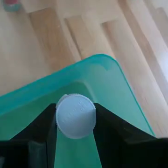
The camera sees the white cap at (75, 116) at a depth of 91 millimeters.
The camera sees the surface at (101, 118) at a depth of 84 millimeters.
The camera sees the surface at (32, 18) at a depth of 189 millimeters.
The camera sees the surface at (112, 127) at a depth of 72 millimeters.
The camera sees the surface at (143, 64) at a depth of 226 millimeters.
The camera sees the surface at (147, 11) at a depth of 245 millimeters.
